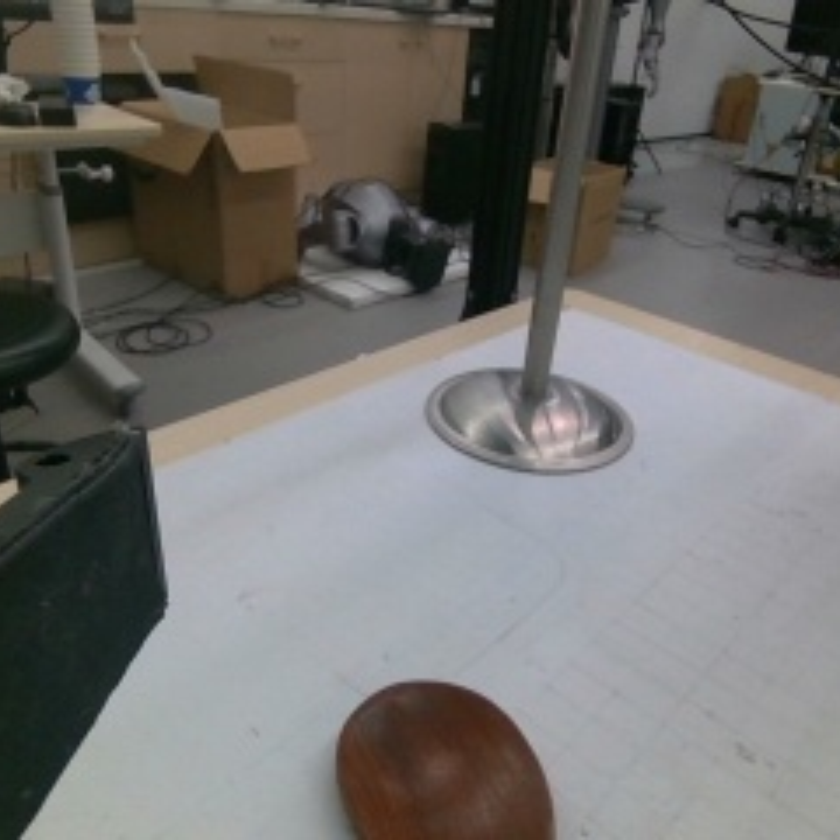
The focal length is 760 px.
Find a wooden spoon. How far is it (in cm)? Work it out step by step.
Location: (446, 764)
Edge pixels: (337, 759), (537, 759)
Size in the image = 537 - 337 = 200 px
Physical size ≈ 7.3 cm
Distance from the camera = focal length × physical size / size in the image = 760 × 7.3 / 200 = 27.7 cm
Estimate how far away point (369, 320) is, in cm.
231.7
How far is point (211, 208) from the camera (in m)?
2.215
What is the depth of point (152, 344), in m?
2.048
